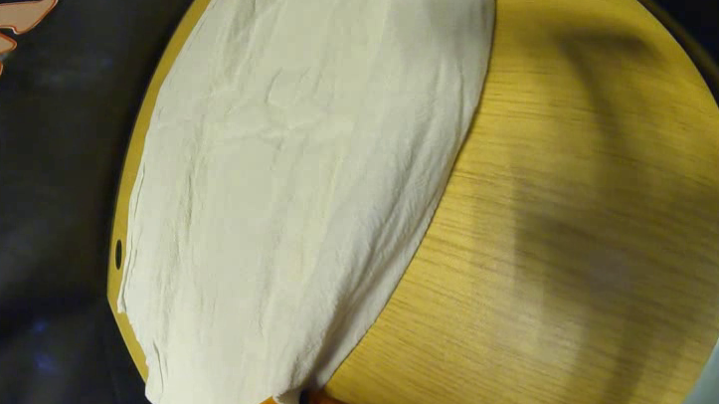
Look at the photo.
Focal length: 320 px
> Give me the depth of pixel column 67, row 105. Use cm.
40.5
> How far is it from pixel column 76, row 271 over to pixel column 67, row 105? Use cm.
40.9
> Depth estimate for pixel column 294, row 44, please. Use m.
0.187
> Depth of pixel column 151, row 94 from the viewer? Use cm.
50.6
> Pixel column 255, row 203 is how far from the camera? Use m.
0.175
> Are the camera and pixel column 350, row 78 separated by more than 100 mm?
Yes.
